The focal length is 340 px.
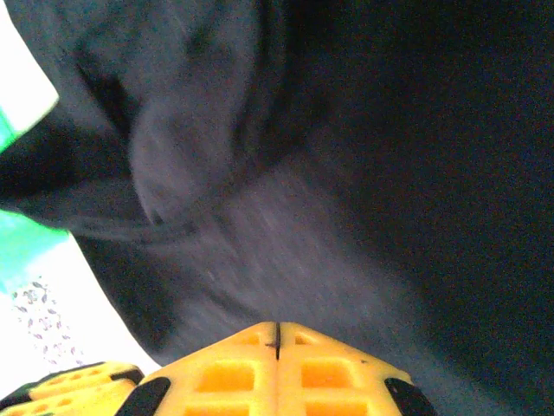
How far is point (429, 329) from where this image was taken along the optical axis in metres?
0.107

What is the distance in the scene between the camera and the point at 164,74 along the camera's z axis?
0.150 metres

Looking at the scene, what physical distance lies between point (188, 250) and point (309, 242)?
0.309 feet

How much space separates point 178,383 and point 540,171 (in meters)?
0.084

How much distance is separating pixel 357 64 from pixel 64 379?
0.756 feet

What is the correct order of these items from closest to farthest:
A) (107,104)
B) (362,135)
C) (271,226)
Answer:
1. (362,135)
2. (271,226)
3. (107,104)

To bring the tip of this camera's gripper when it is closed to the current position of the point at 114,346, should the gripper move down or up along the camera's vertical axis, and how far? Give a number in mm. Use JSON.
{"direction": "down", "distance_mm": 202}

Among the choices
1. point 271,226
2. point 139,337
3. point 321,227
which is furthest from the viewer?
point 139,337

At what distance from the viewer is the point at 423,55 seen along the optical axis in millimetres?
78

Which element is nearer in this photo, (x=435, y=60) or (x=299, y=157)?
(x=435, y=60)

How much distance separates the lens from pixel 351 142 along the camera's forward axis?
0.099 m

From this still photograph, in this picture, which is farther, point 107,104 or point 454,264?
point 107,104

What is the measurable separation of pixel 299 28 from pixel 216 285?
147mm

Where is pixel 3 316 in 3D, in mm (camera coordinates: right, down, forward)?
(-499, 191, 614)

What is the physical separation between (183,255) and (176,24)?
0.123m

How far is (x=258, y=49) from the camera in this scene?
10.5 cm

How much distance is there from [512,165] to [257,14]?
0.080m

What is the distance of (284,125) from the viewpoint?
0.374ft

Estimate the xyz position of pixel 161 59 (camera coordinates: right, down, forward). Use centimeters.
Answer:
(-5.0, -6.6, 14.7)

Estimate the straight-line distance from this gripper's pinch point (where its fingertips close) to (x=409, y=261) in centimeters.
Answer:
4.5

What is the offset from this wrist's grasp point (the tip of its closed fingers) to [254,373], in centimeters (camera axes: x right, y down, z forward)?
(-0.5, -0.2, -2.4)

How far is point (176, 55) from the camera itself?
138 millimetres

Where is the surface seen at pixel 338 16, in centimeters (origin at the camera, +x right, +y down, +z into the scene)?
(1.6, -5.1, 8.7)

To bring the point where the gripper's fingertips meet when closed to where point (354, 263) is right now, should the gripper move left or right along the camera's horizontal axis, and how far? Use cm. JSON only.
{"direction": "right", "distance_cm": 2.6}

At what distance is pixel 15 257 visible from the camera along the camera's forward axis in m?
0.415

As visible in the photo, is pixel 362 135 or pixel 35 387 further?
pixel 35 387

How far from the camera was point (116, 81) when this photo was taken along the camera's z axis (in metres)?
0.175
